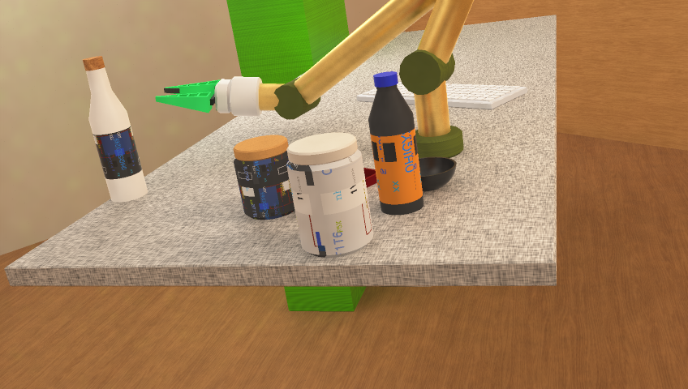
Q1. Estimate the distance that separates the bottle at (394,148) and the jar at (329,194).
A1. 0.136 meters

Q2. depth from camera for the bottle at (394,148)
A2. 0.874 meters

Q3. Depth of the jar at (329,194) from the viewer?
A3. 0.780 meters

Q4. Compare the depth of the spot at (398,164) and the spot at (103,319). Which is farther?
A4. The spot at (103,319)

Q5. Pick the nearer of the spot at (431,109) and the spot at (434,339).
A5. The spot at (431,109)

